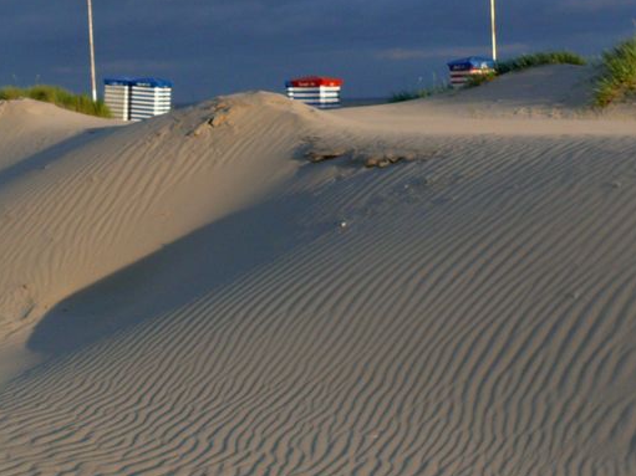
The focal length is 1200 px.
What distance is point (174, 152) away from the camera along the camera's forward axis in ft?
42.2

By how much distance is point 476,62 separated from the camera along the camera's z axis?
24098mm

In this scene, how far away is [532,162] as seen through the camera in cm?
965

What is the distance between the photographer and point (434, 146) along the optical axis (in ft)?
36.2

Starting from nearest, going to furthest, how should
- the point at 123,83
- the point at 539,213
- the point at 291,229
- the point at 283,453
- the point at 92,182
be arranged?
the point at 283,453 < the point at 539,213 < the point at 291,229 < the point at 92,182 < the point at 123,83

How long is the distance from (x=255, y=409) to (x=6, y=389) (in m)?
2.05

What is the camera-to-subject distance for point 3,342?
9751 millimetres

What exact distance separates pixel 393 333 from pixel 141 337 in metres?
2.13

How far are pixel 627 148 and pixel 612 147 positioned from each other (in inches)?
6.5

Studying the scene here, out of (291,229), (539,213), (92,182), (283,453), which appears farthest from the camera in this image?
(92,182)

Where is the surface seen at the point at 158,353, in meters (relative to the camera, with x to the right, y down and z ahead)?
(-1.11, 0.81, 8.31)

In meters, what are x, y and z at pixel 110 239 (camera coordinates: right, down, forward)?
(-2.02, 0.01, 11.62)

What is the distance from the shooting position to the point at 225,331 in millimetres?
8370

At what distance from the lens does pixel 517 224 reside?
840cm

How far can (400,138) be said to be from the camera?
11.8m

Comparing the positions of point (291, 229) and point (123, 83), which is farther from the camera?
point (123, 83)

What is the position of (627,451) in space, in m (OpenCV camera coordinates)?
(1.48, 1.02, 5.80)

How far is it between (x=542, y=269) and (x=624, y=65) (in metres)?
13.2

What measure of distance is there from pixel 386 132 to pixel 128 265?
3.11 meters

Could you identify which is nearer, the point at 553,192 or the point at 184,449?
the point at 184,449

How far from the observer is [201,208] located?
11.7 metres

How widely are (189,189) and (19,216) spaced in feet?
6.07

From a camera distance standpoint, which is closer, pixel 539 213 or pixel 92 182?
pixel 539 213
